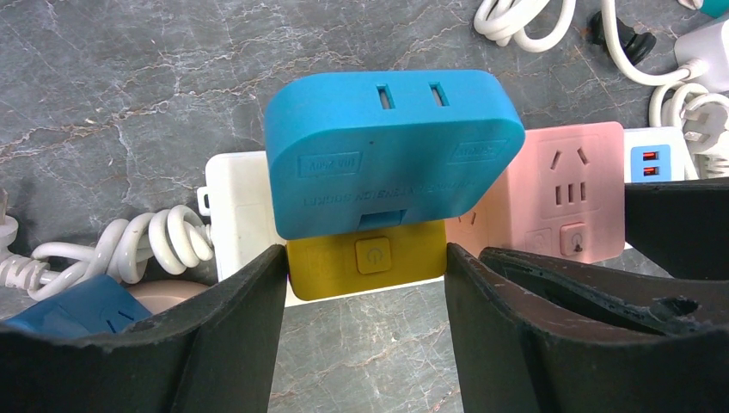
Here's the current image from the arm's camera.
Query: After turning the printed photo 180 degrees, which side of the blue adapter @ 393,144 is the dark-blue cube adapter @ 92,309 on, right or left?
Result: right
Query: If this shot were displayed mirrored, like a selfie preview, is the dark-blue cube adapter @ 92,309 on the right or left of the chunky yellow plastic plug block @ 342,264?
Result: right
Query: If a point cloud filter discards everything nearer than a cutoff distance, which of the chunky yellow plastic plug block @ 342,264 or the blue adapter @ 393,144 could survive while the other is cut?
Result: the chunky yellow plastic plug block
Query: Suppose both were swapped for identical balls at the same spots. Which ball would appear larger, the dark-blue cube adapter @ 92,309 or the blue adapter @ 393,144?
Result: the blue adapter
